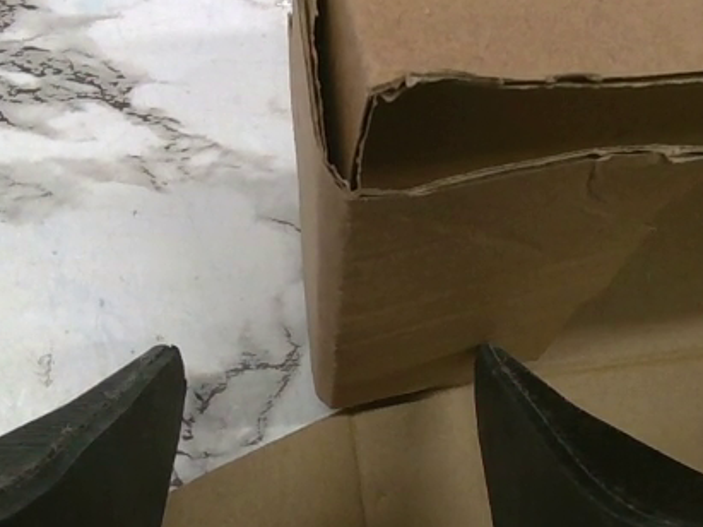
**Need the farther of point <681, 409> and point <161, 368> from the camera.**
Point <681, 409>

**What's the range from the camera to point <279, 479> in inches?**
~6.4 inches

**How much distance separates the camera from point <243, 392> in inches?**
~6.6 inches

**Is point <283, 442> nearer to the camera than point <568, 74>, or the other way round?**
Point <568, 74>

**Work out how far point <303, 389> is from point <568, 74>. (Unit: inches)**
~4.3 inches

